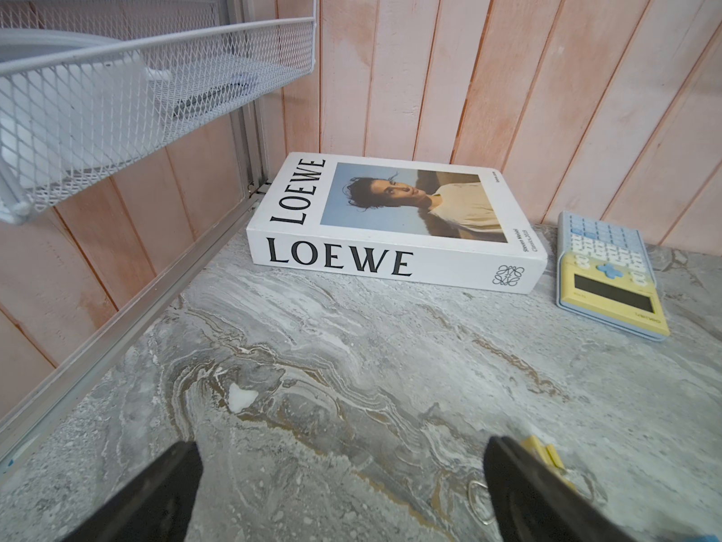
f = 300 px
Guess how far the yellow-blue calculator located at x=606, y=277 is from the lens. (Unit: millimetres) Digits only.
298

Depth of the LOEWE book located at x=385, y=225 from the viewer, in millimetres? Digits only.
286

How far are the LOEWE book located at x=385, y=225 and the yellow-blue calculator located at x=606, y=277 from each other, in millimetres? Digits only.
211

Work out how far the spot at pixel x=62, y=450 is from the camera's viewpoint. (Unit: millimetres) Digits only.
165

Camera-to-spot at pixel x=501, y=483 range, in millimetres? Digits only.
86

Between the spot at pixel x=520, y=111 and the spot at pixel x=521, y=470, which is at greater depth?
spot at pixel x=520, y=111

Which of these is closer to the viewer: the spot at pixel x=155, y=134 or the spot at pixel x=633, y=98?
spot at pixel x=155, y=134

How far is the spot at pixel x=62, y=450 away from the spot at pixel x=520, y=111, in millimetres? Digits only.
489

